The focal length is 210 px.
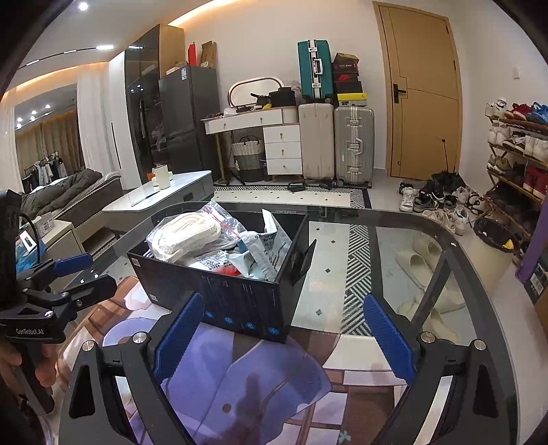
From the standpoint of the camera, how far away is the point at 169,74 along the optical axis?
152.8 cm

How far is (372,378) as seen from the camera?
13.1 cm

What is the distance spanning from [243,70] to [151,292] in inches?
100.86

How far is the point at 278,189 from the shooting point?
6.067 ft

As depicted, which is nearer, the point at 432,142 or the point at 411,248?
the point at 411,248

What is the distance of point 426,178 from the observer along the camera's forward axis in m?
1.883

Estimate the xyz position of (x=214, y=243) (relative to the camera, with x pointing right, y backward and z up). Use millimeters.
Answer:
(-79, -228, -7)

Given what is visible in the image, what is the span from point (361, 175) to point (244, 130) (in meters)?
1.330

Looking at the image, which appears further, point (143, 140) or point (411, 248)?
point (143, 140)

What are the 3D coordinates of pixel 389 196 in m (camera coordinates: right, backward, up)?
(0.867, -1.565, 0.334)

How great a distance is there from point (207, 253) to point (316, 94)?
180.4 centimetres

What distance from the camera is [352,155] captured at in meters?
1.615

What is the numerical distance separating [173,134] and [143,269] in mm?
2413

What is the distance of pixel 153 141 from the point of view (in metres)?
2.144

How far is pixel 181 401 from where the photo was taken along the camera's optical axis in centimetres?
11.7

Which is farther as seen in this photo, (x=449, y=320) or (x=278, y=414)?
(x=449, y=320)

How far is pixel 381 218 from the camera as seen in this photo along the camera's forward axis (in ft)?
1.279

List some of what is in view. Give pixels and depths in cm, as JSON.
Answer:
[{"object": "strap bag", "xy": [187, 233], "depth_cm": 19.9}]
